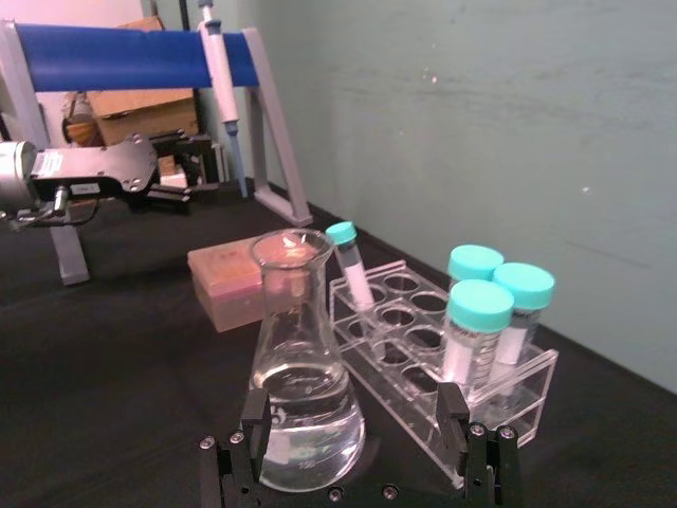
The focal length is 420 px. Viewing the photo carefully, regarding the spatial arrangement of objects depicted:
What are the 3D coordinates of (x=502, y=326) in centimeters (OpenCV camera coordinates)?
(8.9, 3.8, 22.3)

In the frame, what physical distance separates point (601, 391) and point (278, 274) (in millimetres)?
287

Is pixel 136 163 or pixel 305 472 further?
pixel 136 163

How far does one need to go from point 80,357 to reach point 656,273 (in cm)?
68.6

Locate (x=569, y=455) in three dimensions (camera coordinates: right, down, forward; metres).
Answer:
(0.158, 0.136, 0.280)

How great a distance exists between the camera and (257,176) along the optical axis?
2.354 ft

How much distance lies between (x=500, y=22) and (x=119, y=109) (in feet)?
4.613

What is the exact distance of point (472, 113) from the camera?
2.376 ft

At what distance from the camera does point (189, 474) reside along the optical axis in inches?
10.44

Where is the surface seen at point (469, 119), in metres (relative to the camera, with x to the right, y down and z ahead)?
(0.234, -0.240, 0.733)

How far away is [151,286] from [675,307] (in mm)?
667

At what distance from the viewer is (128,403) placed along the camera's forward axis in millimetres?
318

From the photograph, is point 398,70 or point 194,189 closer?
point 194,189

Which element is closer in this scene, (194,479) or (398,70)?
(194,479)

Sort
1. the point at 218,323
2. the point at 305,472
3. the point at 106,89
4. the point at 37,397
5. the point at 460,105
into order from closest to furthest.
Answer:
the point at 305,472, the point at 37,397, the point at 218,323, the point at 106,89, the point at 460,105

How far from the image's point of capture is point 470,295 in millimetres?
230

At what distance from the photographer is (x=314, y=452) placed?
0.806 ft

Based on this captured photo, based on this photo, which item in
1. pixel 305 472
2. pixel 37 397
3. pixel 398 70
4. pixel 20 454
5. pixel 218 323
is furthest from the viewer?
pixel 398 70

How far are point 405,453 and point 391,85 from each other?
2.504 ft

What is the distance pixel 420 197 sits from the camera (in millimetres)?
882

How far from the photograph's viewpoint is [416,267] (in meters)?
0.527

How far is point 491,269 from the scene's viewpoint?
260 mm

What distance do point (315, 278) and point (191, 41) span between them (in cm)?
42.8
